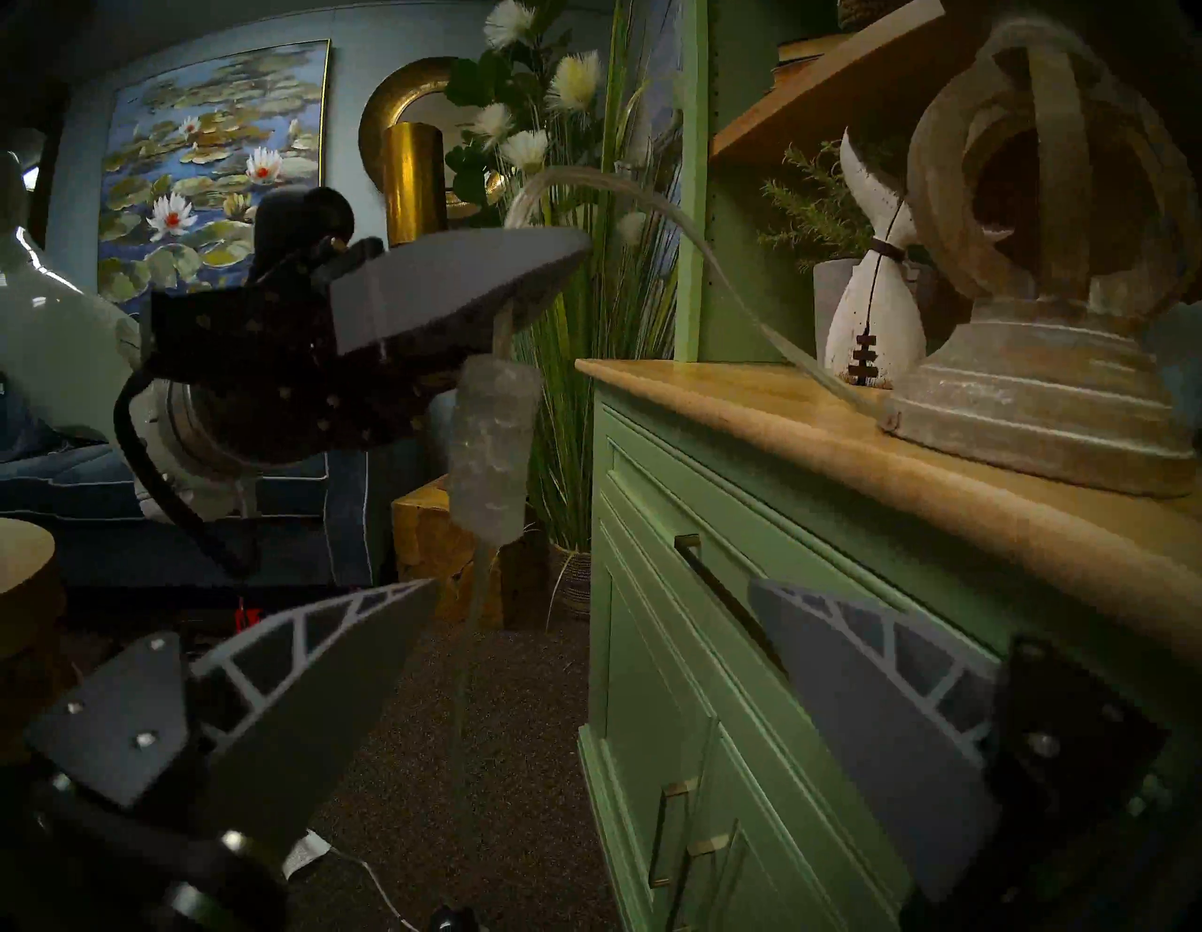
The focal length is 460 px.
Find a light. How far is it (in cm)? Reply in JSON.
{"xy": [1041, 365], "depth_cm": 12.6}
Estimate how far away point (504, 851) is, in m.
0.68
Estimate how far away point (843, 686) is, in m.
0.07
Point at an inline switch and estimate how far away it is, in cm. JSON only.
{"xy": [490, 449], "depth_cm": 14.3}
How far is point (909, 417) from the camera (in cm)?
16.1
